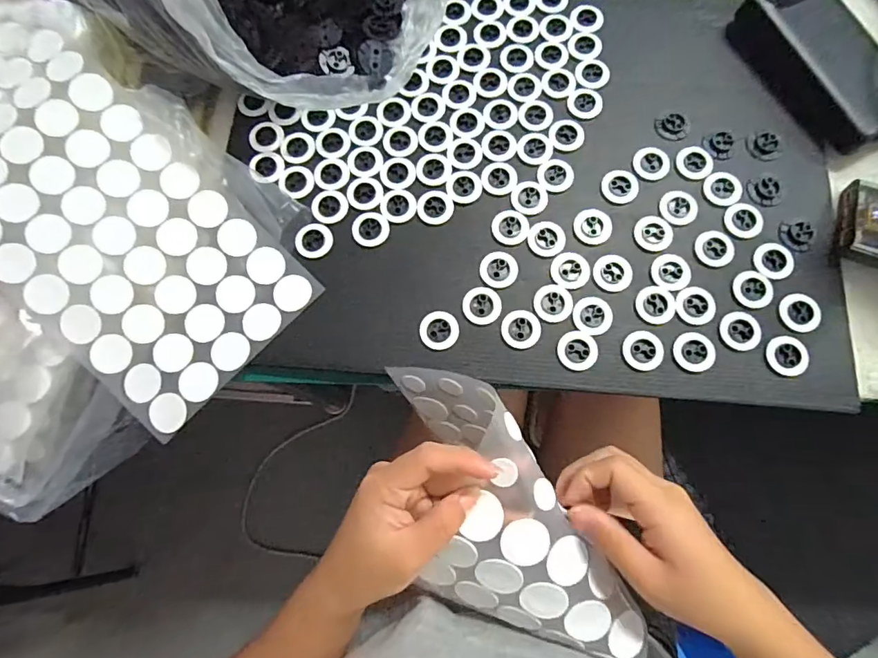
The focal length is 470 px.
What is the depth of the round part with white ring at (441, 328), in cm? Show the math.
Edges: (418, 331), (459, 331)
True size ≈ 3.0 cm
Size in pixels = 459 - 418 = 41 px
Distance = focal length * true size / size in pixels = 470 * 3.0 / 41 = 34.4 cm
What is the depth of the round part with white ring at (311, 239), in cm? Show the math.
Edges: (294, 241), (333, 241)
True size ≈ 3.0 cm
Size in pixels = 333 - 294 = 39 px
Distance = focal length * true size / size in pixels = 470 * 3.0 / 39 = 36.2 cm
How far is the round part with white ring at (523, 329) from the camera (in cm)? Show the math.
Edges: (500, 329), (541, 329)
True size ≈ 3.0 cm
Size in pixels = 541 - 500 = 41 px
Distance = focal length * true size / size in pixels = 470 * 3.0 / 41 = 34.4 cm
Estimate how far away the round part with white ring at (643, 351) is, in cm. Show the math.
Edges: (621, 351), (664, 351)
True size ≈ 3.1 cm
Size in pixels = 664 - 621 = 43 px
Distance = focal length * true size / size in pixels = 470 * 3.1 / 43 = 33.9 cm
